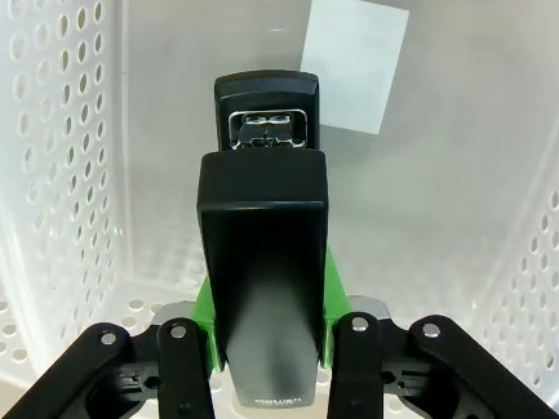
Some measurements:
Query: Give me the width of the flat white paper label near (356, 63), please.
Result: I'd put it at 3.5 cm.
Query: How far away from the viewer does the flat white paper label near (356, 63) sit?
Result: It's roughly 17.0 cm from the lens.
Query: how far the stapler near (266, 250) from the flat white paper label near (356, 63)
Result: Looks like 9.7 cm.
